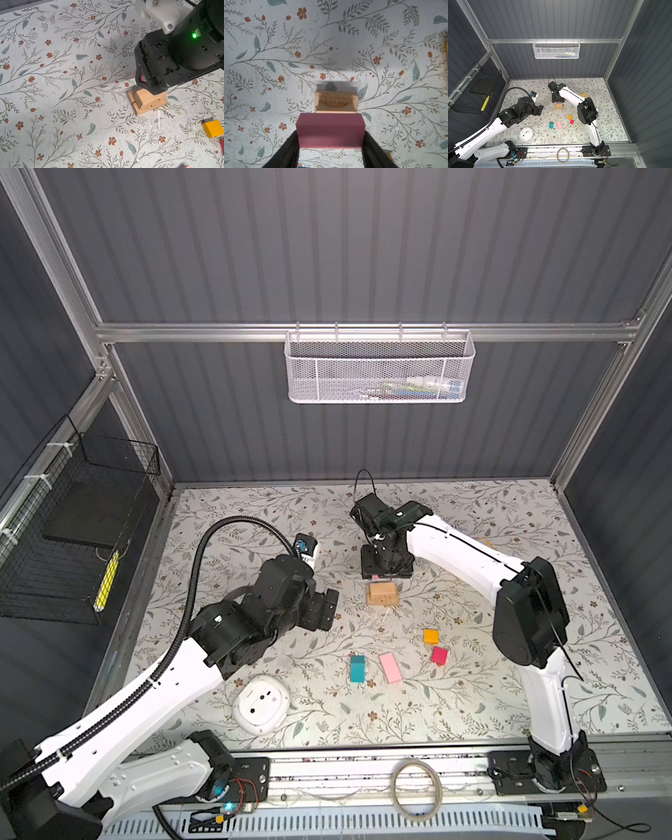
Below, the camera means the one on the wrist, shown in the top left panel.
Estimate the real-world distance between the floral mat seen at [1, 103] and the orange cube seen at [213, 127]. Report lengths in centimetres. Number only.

45.9

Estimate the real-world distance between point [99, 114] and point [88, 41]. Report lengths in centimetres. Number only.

19.5

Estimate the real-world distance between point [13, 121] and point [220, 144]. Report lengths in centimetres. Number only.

43.9

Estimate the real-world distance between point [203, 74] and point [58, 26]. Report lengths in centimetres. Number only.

39.1

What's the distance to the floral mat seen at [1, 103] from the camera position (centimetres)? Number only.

33.8

